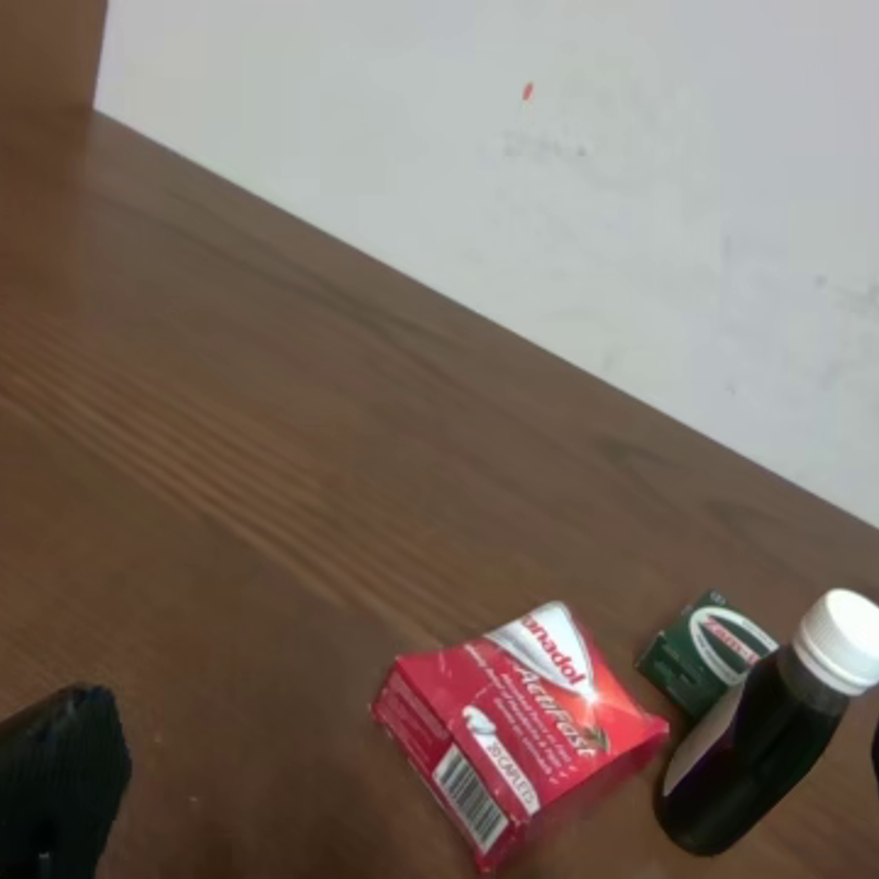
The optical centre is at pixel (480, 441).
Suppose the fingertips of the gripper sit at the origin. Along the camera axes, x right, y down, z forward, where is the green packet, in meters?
(0.100, 0.062, 0.261)

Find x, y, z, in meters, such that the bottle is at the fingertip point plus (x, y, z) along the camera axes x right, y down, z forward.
(0.095, 0.073, 0.180)

